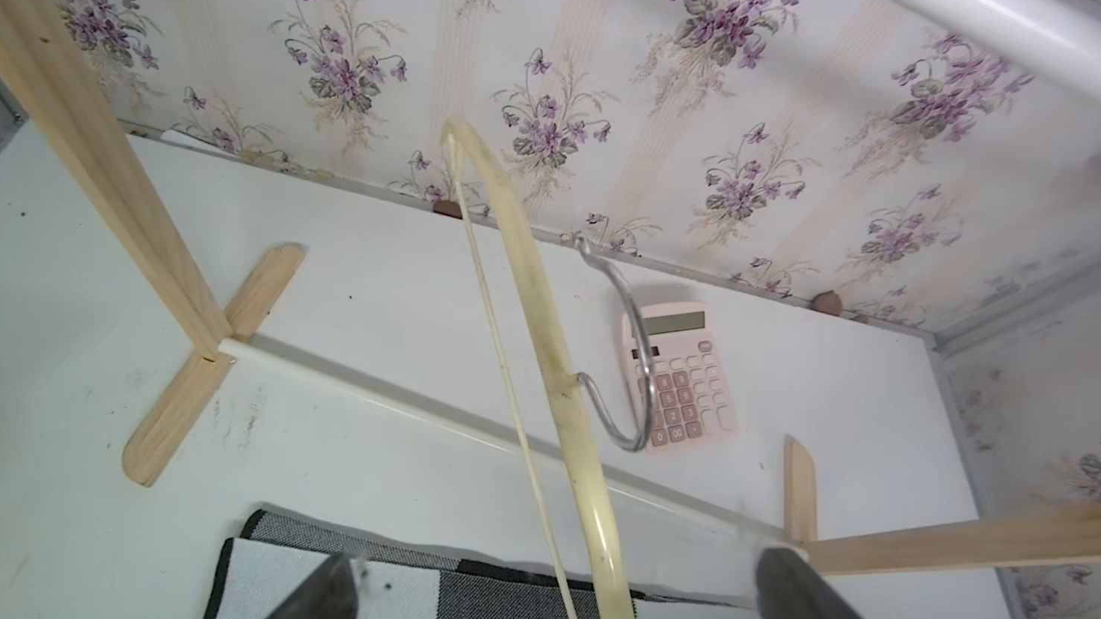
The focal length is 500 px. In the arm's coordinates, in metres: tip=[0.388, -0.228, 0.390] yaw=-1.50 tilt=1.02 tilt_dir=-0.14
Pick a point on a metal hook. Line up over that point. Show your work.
Metal hook: at (630, 442)
Spot straight below the gripper: (415, 592)
Error right in the picture ≈ 0.199 m
Error up in the picture ≈ 0.126 m
Picture right, in the arm's axes = (cos(yaw), sin(yaw)) = (cos(-1.50), sin(-1.50)) = (0.071, -0.997)
Picture up, in the arm's axes = (-sin(yaw), cos(yaw)) = (0.997, 0.071)
Move = error right * picture right + error up * picture up = 0.199 * (0.071, -0.997) + 0.126 * (0.997, 0.071) = (0.140, -0.189) m
New position = tip + move = (0.388, -0.228) + (0.140, -0.189) = (0.528, -0.417) m
Distance to move = sqrt(0.140^2 + (-0.189)^2) = 0.235 m
Lined up before the move (within 0.02 m)? 0.235 >= 0.02, so no
